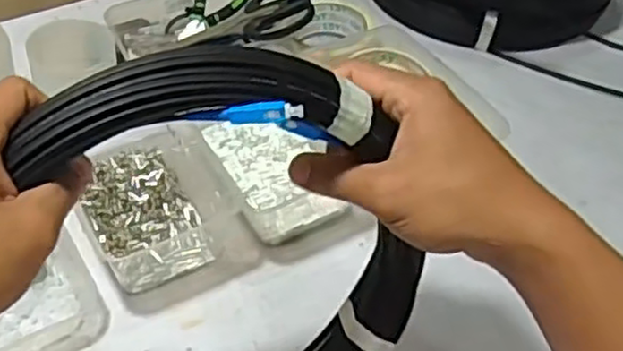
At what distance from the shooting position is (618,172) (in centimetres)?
68.1

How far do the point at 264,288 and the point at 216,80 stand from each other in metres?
0.285

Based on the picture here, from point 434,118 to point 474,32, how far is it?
444mm

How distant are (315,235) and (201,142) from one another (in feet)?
0.465

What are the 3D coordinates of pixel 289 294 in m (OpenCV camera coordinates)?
(-0.020, 0.092, 0.568)

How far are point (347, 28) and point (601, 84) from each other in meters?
0.255

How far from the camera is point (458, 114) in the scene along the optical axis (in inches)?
14.92

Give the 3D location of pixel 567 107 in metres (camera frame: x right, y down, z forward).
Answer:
(0.239, -0.068, 0.725)

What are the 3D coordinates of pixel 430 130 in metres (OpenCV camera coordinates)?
(0.057, -0.023, 0.369)

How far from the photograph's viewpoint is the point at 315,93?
1.123 ft

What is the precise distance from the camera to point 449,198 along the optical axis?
0.359 metres

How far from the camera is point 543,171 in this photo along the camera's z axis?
707 mm

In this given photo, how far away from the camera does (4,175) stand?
0.929ft

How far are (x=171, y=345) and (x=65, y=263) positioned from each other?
0.110 meters

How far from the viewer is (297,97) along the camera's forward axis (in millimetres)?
333

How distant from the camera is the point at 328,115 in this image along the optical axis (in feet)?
1.146

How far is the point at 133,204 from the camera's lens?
23.51 inches
